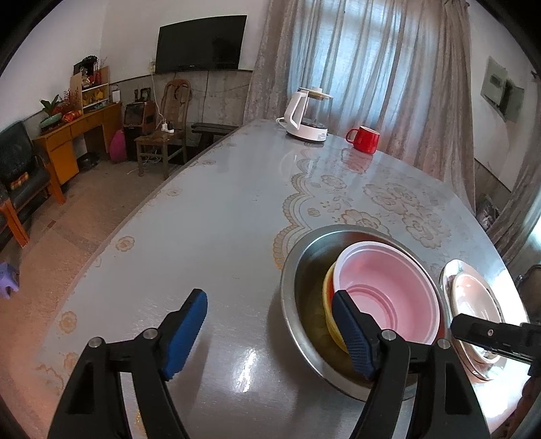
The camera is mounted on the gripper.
### Is a red mug in the frame?
Yep

### Judge whether the steel basin at <287, 297> lies more than 20cm away from the camera.
Nope

### Give me the range from the camera to the table at <219, 220>. Use cm. Reply in plain English.
Roughly 26.7cm from the viewpoint.

### What's the distance between the pink bowl at <382, 290> and the spot at <425, 144>, in cm? Reply in plain English.
Looks like 187.3cm.

